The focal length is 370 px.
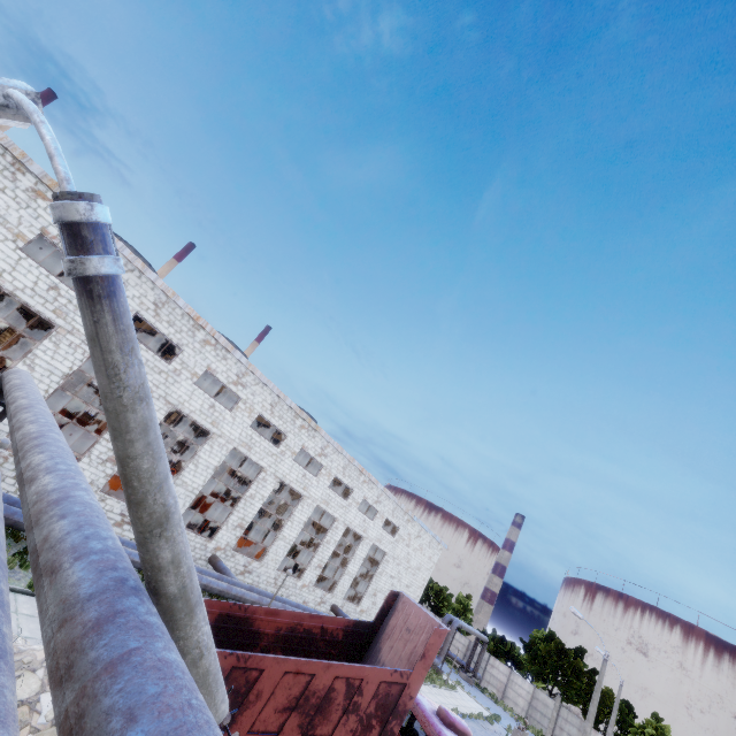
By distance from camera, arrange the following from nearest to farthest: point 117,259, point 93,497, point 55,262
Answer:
point 117,259 < point 93,497 < point 55,262

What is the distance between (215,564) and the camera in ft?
71.3

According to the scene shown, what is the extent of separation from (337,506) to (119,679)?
2943 centimetres

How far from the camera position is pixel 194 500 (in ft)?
116

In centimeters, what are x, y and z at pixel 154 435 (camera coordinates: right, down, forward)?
(-140, 44, 242)

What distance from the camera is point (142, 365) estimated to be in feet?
7.68

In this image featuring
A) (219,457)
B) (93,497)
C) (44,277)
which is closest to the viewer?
(93,497)

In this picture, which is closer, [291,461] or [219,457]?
[219,457]

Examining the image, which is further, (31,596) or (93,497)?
(31,596)

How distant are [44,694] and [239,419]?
1562 centimetres

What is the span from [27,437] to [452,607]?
213 feet

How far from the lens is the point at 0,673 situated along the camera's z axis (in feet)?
4.45

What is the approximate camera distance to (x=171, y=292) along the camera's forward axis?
61.0 feet

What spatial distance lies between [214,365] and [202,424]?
3.46 metres

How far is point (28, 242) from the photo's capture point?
48.8ft

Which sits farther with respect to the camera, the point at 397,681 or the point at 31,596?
the point at 31,596

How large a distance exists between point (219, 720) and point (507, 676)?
5978 centimetres

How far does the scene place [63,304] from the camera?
1586 cm

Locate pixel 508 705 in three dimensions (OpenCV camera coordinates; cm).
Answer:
(1719, 4119, 4491)

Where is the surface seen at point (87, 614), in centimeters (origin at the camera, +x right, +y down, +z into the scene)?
(-170, 150, 224)

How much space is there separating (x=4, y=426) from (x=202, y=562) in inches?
500

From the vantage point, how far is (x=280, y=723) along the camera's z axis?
25.6ft

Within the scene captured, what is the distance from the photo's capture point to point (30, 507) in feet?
11.6
